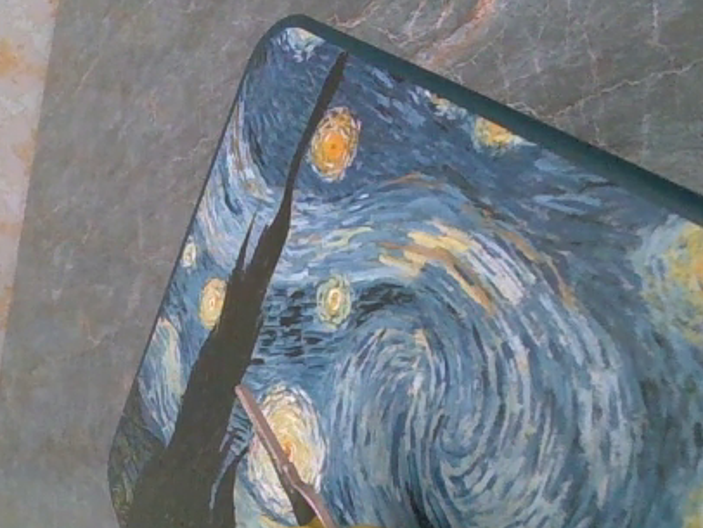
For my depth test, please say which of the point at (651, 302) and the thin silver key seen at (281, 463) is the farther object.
The thin silver key seen at (281, 463)

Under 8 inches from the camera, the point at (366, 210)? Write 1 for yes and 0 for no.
1

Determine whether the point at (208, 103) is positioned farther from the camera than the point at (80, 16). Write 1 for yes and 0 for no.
0

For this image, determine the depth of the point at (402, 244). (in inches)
4.1 inches

